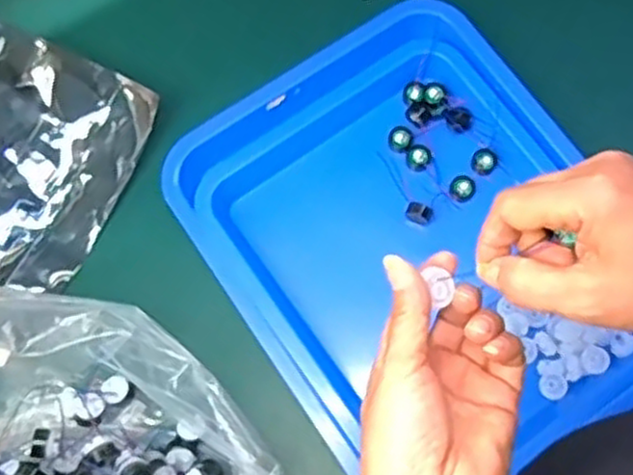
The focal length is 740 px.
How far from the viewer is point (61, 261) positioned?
2.098 ft

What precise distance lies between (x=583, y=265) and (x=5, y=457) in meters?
0.440

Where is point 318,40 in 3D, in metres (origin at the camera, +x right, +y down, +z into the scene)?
(0.003, -0.228, 0.865)

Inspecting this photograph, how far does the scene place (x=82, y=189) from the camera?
648 millimetres

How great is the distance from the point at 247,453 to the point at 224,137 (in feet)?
0.839

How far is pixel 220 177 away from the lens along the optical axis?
62.2 centimetres

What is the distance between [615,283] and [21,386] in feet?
1.542

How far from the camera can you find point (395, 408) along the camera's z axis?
325mm

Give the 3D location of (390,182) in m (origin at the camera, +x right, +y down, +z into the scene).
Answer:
(0.064, -0.047, 0.632)

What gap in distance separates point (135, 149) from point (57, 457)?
0.254 metres

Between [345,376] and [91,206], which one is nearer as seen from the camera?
[345,376]

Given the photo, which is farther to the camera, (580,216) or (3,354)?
(3,354)

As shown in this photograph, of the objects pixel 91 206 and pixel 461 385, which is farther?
pixel 91 206

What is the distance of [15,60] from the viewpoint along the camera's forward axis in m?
0.662

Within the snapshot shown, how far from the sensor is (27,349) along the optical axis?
54.6 centimetres

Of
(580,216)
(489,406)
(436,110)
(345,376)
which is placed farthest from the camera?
(436,110)

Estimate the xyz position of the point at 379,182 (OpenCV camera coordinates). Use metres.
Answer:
(0.054, -0.047, 0.634)

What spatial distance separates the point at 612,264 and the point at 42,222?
1.603ft

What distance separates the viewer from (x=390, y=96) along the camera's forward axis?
638 millimetres

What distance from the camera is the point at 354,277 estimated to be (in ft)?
2.018

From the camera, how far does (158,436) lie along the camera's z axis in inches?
23.07

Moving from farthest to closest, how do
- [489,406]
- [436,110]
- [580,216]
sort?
[436,110]
[489,406]
[580,216]

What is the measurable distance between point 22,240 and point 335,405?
294 millimetres
